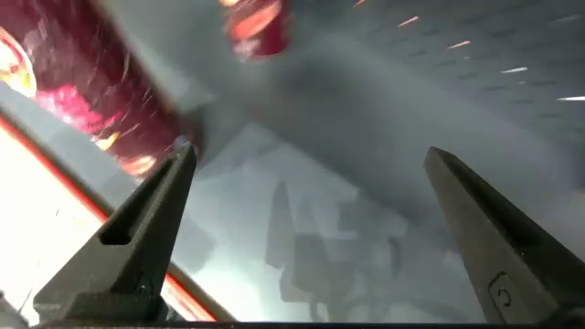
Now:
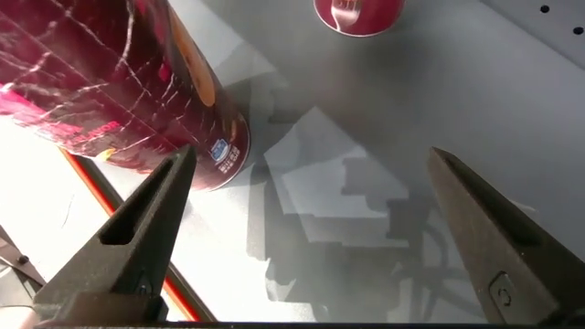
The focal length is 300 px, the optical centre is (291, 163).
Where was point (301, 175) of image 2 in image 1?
[243, 167]
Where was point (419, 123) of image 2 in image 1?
[323, 121]
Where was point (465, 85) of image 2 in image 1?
[352, 92]
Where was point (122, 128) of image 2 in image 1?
[122, 120]
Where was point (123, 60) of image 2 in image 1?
[120, 81]
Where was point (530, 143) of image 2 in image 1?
[399, 123]
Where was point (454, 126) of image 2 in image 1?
[347, 119]
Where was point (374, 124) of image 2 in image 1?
[292, 126]
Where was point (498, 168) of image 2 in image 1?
[380, 142]
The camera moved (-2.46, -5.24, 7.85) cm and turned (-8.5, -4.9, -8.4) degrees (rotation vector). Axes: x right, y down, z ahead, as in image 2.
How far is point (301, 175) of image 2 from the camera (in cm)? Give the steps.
Match in image 1: (243, 167)
Lens distortion: small
With the camera's turn undone = (243, 167) rotated by (8.5, 4.9, 8.4) degrees = (272, 117)
Shift in y = 117 - 175 = -58 px
Pixels from centre = 117 - 163 = -46 px
Depth = (focal length × move down - pixels from centre × move ahead) / shift = (300 × (-5.24) - (-46) × 7.85) / (-58) = (-1572 - (-361.1)) / (-58) = -1210.9 / (-58) = 20.9 cm
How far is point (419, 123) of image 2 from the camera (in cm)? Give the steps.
Match in image 1: (323, 121)
Lens distortion: small
With the camera's turn undone = (323, 121) rotated by (8.5, 4.9, 8.4) degrees = (360, 81)
Shift in x = 360 - 419 = -59 px
Pixels from centre = 360 - 291 = 69 px
Depth = (focal length × move right - pixels from centre × move ahead) / shift = (300 × (-2.46) - 69 × 7.85) / (-59) = (-738 - 541.65) / (-59) = -1279.65 / (-59) = 21.7 cm
